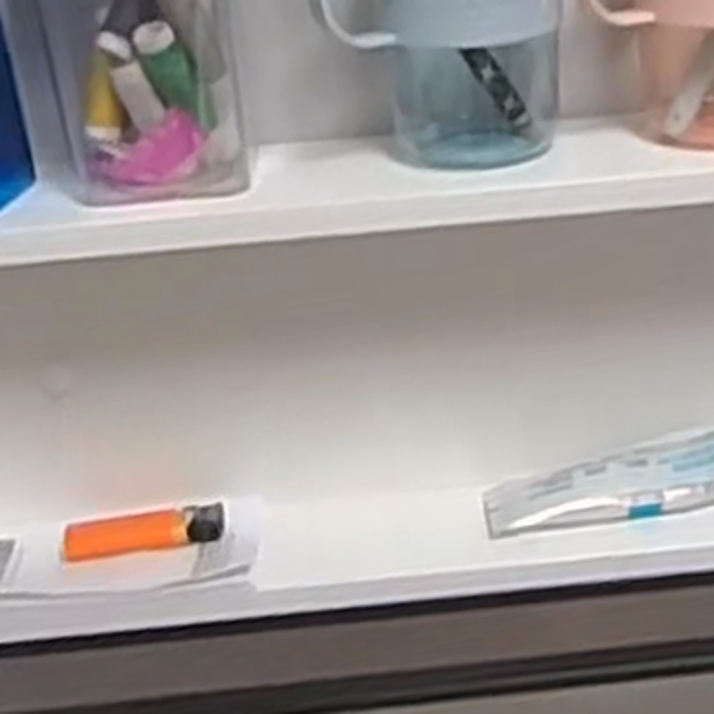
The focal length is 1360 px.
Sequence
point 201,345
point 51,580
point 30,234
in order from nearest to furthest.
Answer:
1. point 30,234
2. point 51,580
3. point 201,345

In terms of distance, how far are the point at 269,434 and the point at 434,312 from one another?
12.9 cm

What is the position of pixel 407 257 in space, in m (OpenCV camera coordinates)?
(0.032, -0.062, 0.851)

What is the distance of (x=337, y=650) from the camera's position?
2.860 feet

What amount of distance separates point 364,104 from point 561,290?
0.765 feet

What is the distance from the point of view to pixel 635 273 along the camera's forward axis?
33.56 inches

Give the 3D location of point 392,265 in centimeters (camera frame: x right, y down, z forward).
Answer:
(2.2, -5.7, 85.1)

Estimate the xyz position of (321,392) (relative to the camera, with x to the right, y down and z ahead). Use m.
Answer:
(-0.021, 0.022, 0.847)

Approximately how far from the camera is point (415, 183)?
654 millimetres

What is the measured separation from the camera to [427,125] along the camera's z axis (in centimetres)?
62.8

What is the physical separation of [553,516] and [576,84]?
0.22 m

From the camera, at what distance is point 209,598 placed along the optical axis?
2.258 ft

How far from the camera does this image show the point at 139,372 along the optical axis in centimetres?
80.1

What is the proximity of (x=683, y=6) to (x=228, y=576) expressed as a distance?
34.7 cm

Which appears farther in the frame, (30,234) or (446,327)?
(446,327)

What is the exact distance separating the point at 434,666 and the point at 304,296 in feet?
0.85

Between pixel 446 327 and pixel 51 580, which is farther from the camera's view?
pixel 446 327

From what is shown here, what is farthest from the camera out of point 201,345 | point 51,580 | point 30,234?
point 201,345

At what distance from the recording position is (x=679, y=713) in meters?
0.94

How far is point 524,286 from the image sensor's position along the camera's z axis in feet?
2.83

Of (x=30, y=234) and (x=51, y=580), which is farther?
(x=51, y=580)

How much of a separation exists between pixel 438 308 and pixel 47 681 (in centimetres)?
31.8

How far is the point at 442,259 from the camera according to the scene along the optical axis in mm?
856
